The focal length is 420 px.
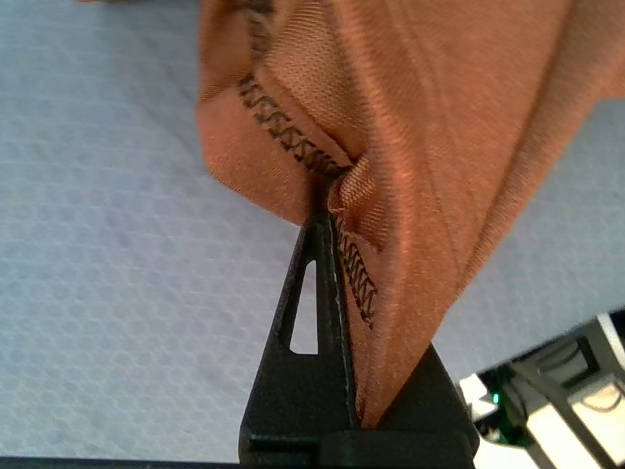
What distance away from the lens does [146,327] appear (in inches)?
6.30

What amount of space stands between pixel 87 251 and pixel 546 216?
0.552ft

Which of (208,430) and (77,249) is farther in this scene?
(208,430)

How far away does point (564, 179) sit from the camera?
154 millimetres

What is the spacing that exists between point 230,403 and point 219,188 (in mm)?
94

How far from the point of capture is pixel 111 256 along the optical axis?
149 mm

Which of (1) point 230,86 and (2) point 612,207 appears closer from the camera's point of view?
(1) point 230,86

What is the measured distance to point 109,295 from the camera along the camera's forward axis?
0.505ft

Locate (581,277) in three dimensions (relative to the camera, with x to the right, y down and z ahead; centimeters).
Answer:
(11.0, 1.8, 17.6)

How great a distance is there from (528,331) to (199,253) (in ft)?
0.475

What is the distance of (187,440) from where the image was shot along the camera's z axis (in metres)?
0.184

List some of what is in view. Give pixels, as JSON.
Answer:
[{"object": "garment", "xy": [416, 117]}]

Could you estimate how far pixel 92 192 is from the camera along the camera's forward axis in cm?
14.1

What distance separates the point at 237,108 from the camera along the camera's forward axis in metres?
0.121

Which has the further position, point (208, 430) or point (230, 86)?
point (208, 430)

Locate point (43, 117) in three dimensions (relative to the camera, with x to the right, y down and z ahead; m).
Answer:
(-0.086, -0.037, 0.132)

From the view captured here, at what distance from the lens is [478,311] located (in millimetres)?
174

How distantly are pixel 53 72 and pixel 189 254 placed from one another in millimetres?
72
